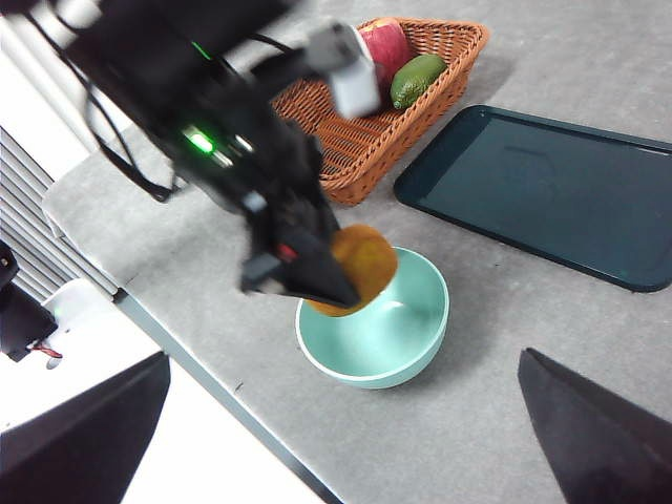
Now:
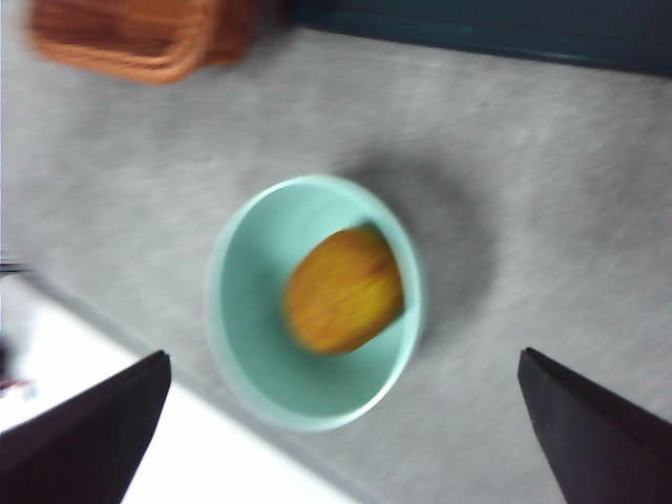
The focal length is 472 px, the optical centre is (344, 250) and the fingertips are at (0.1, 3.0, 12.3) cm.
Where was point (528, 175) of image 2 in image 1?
[515, 305]
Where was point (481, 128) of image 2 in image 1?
[492, 275]
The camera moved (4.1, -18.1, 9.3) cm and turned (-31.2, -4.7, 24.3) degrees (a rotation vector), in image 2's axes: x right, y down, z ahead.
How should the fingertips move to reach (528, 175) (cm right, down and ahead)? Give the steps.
In image 1: (515, 305)
Lens distortion: small
With the camera's turn undone = (515, 305) rotated by (31.2, 4.7, -24.3) degrees = (536, -65)
Shift in y = -65 − 175 = -240 px
Pixels from centre = -65 − 250 = -315 px
Depth = (focal length × move down − pixels from centre × move ahead) / shift = (472 × (-18.1) − (-315) × 9.3) / (-240) = (-8543.2 − (-2929.5)) / (-240) = -5613.7 / (-240) = 23.4 cm
Right of the camera = (x − centre x) × depth / focal length = (528 − 344) × 23.4 / 472 = 9.1 cm
Down from the camera = (y − centre y) × depth / focal length = (175 − 250) × 23.4 / 472 = -3.7 cm
Offset = (right, down, depth) − fingertips = (9.1, -3.7, 23.4) − (0.1, 3.0, 12.3) = (9.0, -6.7, 11.1) cm
Between the fingers? no
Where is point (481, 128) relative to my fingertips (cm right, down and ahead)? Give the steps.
In image 1: (492, 275)
Lens distortion: small
With the camera's turn undone = (492, 275) rotated by (31.2, 4.7, -24.3) degrees = (500, -91)
Shift in y = -91 − 128 = -219 px
Pixels from centre = -91 − 250 = -341 px
Depth = (focal length × move down − pixels from centre × move ahead) / shift = (472 × (-18.1) − (-341) × 9.3) / (-219) = (-8543.2 − (-3171.3)) / (-219) = -5371.9 / (-219) = 24.5 cm
Right of the camera = (x − centre x) × depth / focal length = (481 − 344) × 24.5 / 472 = 7.1 cm
Down from the camera = (y − centre y) × depth / focal length = (128 − 250) × 24.5 / 472 = -6.3 cm
Offset = (right, down, depth) − fingertips = (7.1, -6.3, 24.5) − (0.1, 3.0, 12.3) = (7.0, -9.3, 12.2) cm
Between the fingers? no
